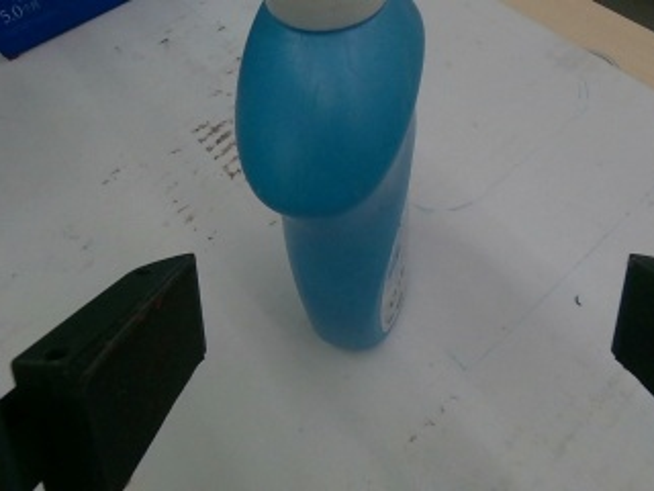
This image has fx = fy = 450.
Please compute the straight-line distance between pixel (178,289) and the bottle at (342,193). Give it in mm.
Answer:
52 millimeters.
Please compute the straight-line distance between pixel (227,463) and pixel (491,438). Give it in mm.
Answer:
131 millimeters.
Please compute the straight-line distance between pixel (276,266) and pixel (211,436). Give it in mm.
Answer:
99 millimeters.
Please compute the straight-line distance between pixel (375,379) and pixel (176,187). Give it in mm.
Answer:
189 millimeters.
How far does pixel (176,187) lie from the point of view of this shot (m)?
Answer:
0.317 meters.
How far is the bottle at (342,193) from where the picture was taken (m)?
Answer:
0.120 meters.
